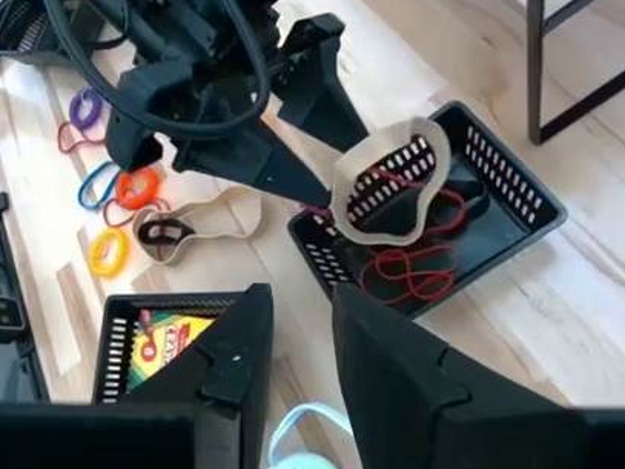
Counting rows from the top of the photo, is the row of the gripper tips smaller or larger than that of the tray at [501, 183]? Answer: larger
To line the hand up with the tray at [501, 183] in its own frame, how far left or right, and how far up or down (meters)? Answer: right by 0.165 / down by 0.046
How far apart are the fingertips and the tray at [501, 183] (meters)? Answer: 0.300
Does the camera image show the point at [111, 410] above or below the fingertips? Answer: below
